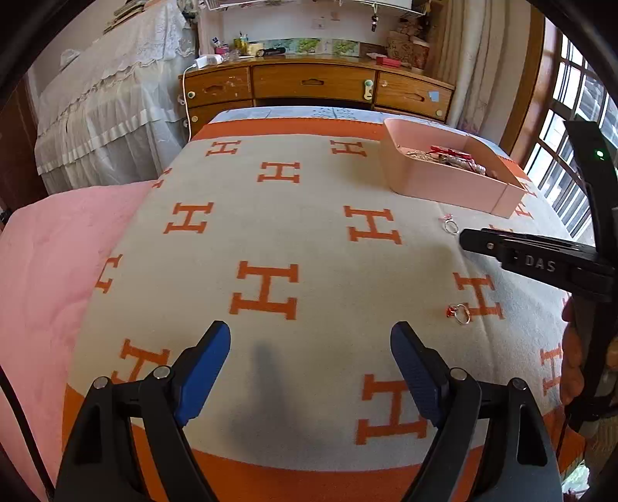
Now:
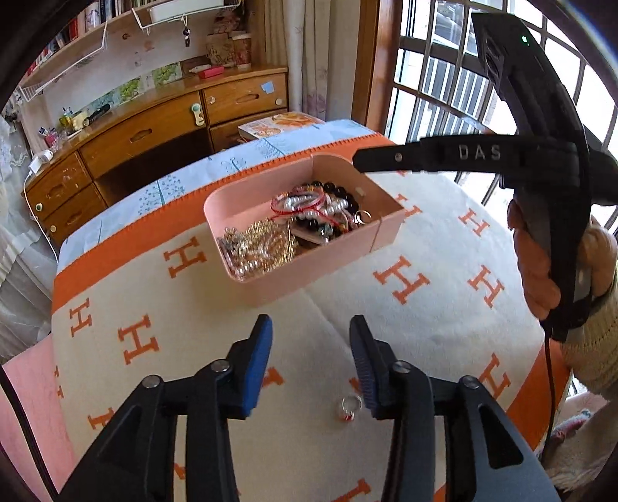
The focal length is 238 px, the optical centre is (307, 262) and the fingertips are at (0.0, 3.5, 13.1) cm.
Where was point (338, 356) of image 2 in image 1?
[453, 260]
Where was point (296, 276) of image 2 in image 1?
[438, 187]
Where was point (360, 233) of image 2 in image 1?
[491, 181]
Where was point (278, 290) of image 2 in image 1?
[420, 191]
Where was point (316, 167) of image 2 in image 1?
[468, 144]
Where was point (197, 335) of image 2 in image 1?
[340, 187]
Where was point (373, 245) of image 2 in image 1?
[494, 208]
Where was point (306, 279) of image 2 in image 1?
[443, 197]
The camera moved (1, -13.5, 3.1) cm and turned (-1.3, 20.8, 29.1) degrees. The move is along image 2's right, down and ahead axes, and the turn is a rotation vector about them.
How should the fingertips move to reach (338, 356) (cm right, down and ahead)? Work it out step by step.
Same point in image 1: (453, 260)
Lens distortion: too large to triangulate
Estimated depth: about 18.6 cm
Right of the camera: about 2.6 cm
Down from the camera: about 7.8 cm
Offset = (right, down, depth) - fingertips = (2.6, 7.8, 18.6) - (0.0, 3.5, 13.1) = (2.6, 4.3, 5.5) cm
If I closed now, would that point be between the fingertips? no
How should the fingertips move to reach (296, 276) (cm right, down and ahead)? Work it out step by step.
Same point in image 1: (438, 187)
Lens distortion: too large to triangulate
Estimated depth: about 20.5 cm
Right of the camera = (x - centre x) * depth / focal length = (296 - 307) * 20.5 / 238 = -0.9 cm
Down from the camera = (y - centre y) * depth / focal length = (276 - 262) * 20.5 / 238 = 1.2 cm
Offset = (right, down, depth) - fingertips = (-0.9, 1.2, 20.5) - (0.0, 3.5, 13.1) = (-0.9, -2.3, 7.4) cm
If I closed now, would that point be between the fingertips? no
